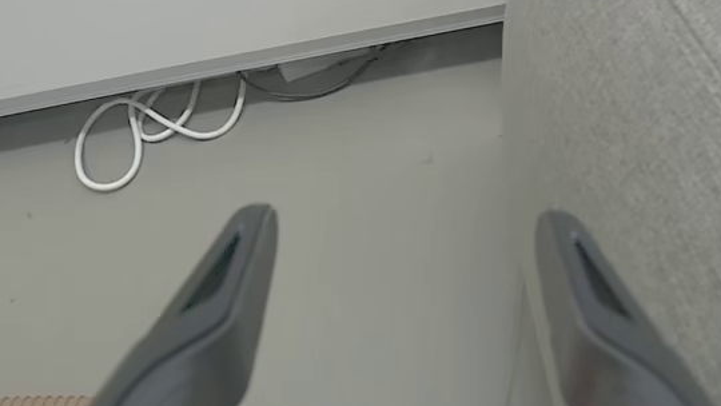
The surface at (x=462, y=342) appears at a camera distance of 50.6 cm.
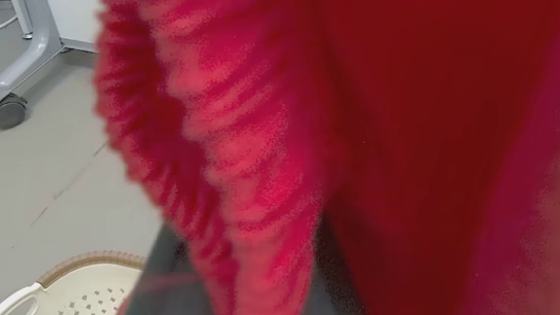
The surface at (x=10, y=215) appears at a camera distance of 72.5 cm.
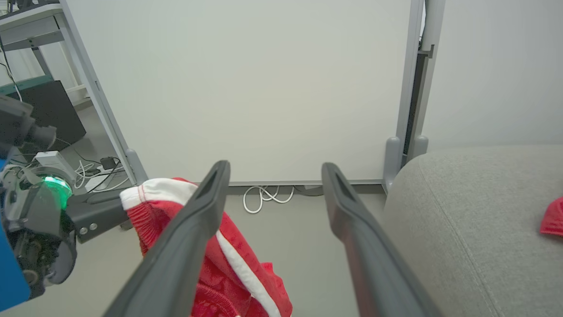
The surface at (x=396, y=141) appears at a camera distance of 72.9 cm.
